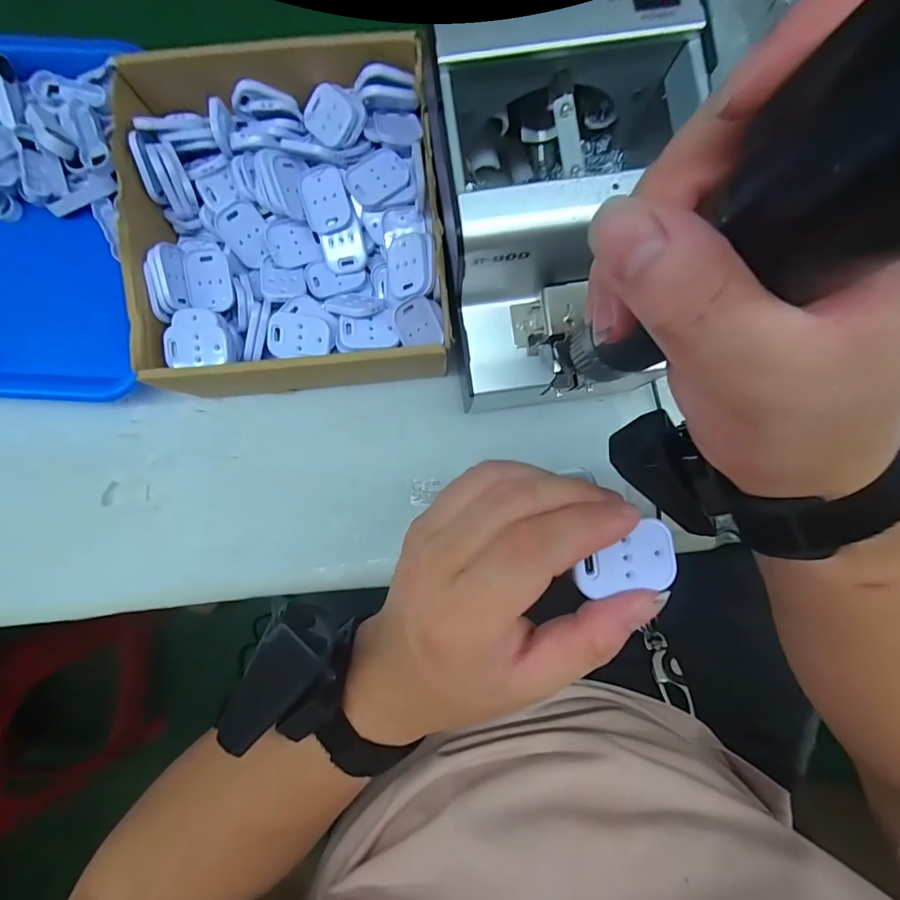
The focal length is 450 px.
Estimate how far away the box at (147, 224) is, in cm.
30.4
